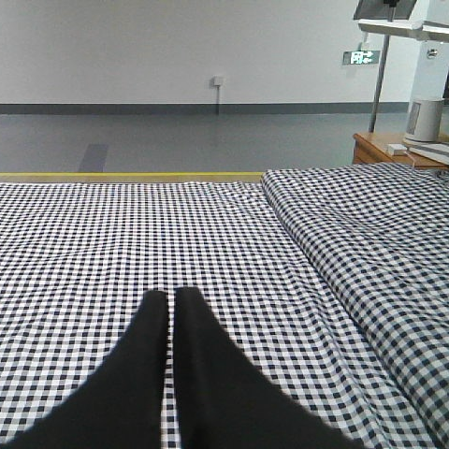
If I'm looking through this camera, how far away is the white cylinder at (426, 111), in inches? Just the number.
73

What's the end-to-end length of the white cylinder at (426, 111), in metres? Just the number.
0.17

